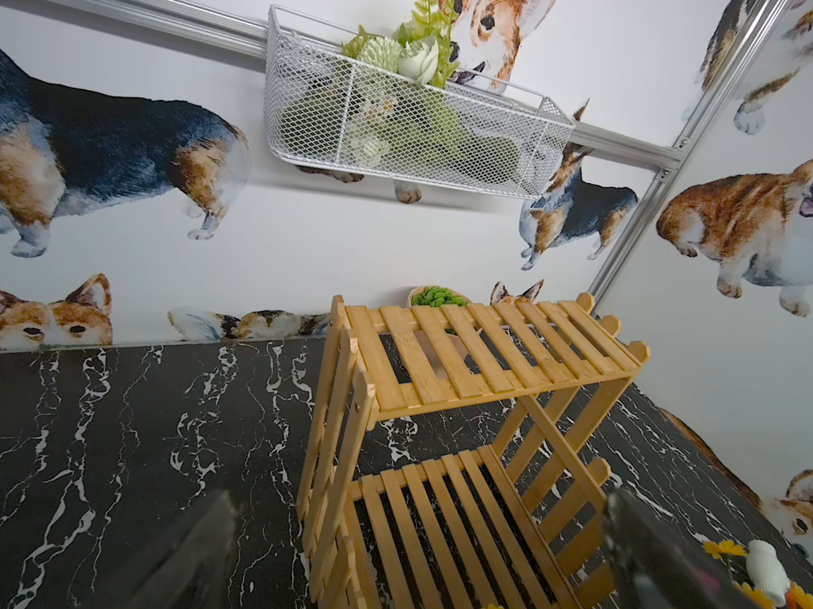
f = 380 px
Q: Camera view: the wooden shelves @ (481, 354) left or right of the gripper?
A. right
B. left
A: A
Q: how far ahead of the gripper tips is the wooden shelves @ (481, 354) along its axis
A. 131 mm
B. 190 mm
A: B
